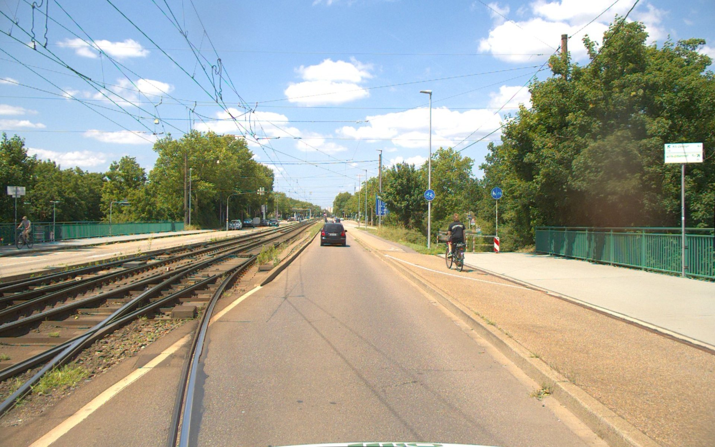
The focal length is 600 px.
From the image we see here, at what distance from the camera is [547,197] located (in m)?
29.3

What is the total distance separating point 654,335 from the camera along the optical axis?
27.3ft

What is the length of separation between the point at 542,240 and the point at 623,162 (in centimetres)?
776

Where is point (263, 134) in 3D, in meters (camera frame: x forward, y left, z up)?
(30.29, 5.02, 4.09)

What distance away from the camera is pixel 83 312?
10.8m

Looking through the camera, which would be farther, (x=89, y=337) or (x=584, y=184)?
(x=584, y=184)

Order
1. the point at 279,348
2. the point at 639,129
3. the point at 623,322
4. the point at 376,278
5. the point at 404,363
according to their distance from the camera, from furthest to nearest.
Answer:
1. the point at 639,129
2. the point at 376,278
3. the point at 623,322
4. the point at 279,348
5. the point at 404,363

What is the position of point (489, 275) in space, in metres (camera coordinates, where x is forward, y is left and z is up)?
(18.02, -3.76, -1.59)

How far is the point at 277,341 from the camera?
7663mm

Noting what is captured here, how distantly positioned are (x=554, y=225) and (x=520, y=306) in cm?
2187

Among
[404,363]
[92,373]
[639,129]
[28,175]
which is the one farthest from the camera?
[28,175]

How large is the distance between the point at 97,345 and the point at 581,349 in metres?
5.84

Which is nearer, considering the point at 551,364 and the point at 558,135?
the point at 551,364

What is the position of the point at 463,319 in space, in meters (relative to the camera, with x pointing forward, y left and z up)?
(9.67, -1.61, -1.53)

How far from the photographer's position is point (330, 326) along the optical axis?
28.5 ft

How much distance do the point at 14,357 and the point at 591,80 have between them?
2265 centimetres

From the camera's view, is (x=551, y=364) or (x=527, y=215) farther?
(x=527, y=215)

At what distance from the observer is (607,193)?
875 inches

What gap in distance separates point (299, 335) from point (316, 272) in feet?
35.4

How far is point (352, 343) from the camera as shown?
25.0ft

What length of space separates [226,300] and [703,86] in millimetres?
18030

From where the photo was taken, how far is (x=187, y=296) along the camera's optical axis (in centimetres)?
1241

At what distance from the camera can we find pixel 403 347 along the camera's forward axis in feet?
24.2
